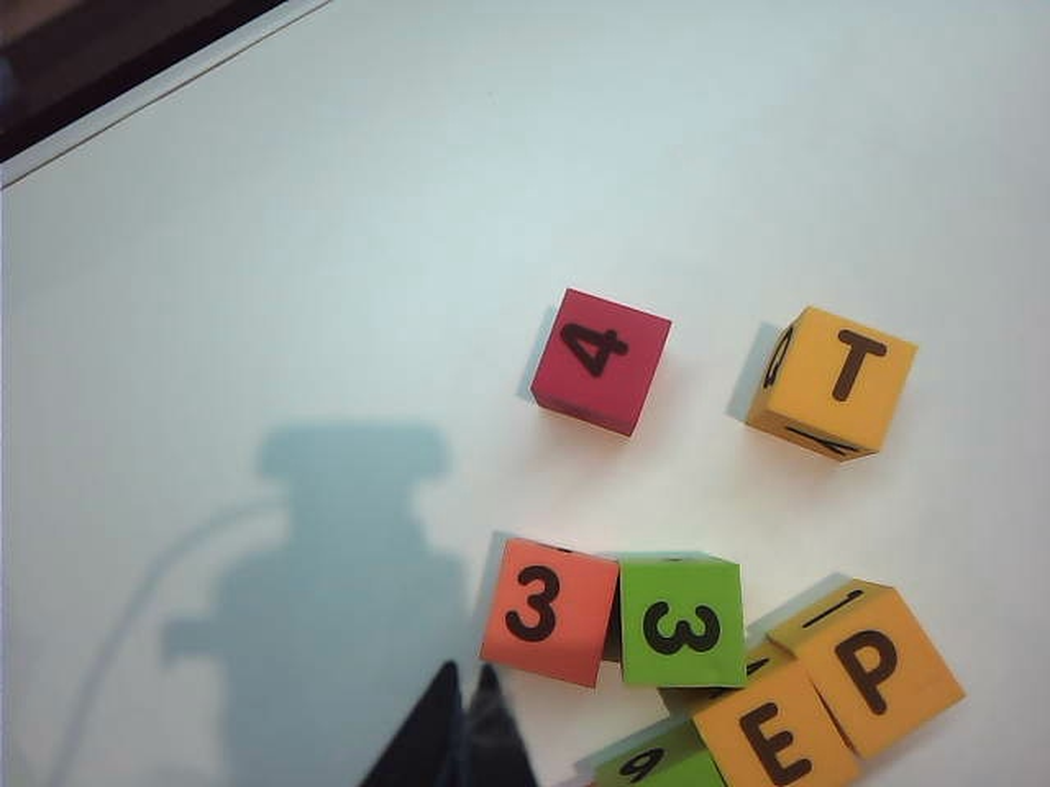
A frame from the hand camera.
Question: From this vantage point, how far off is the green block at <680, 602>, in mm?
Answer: about 315mm

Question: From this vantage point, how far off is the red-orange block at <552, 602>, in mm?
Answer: about 318mm

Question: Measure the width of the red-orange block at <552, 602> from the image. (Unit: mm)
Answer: about 49mm

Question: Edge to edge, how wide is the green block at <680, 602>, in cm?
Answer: about 5.0cm

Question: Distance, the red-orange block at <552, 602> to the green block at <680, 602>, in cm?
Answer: about 5.4cm

